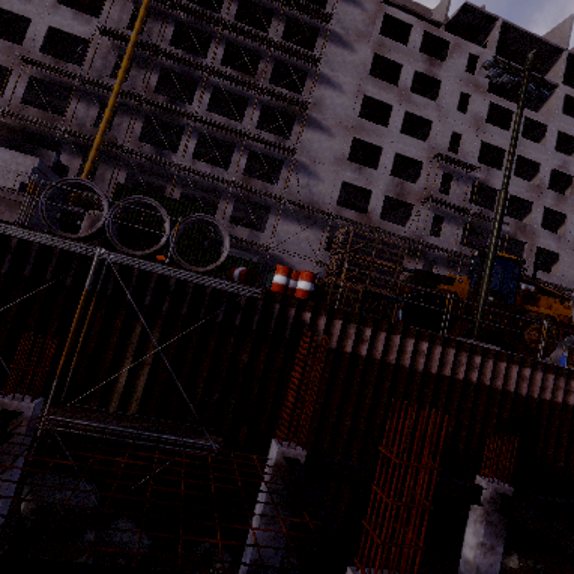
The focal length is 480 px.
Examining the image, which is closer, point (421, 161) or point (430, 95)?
point (421, 161)

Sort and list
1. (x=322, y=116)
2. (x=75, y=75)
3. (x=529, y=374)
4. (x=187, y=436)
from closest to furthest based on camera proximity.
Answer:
(x=187, y=436) → (x=529, y=374) → (x=75, y=75) → (x=322, y=116)

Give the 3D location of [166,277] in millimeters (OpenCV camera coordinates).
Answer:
(-3307, -321, 13892)

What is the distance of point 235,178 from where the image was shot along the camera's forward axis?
38048 millimetres

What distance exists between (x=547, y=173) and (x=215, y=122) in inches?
1240

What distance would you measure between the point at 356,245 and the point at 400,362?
405 cm

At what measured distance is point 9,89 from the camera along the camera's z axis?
3521cm

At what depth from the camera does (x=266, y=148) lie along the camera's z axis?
3829 cm

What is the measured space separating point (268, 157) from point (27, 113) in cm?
1747

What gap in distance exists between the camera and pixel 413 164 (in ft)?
143

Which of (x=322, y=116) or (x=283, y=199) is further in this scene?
(x=322, y=116)

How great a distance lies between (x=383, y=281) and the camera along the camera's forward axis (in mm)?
15911

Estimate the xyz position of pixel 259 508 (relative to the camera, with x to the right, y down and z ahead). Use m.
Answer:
(-0.49, 4.36, 9.94)

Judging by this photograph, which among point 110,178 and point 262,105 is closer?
point 110,178

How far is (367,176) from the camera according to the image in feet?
132

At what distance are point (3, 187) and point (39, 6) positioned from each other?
27.3m

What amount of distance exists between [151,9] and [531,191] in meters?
36.4

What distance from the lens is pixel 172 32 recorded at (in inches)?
1469

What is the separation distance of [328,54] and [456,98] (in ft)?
40.9

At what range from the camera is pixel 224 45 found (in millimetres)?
38051

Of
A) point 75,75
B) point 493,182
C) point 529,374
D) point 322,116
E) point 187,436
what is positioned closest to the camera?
point 187,436

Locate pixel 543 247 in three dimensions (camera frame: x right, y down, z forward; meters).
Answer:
(24.49, -3.84, 43.35)

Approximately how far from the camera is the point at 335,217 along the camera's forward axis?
37.7m
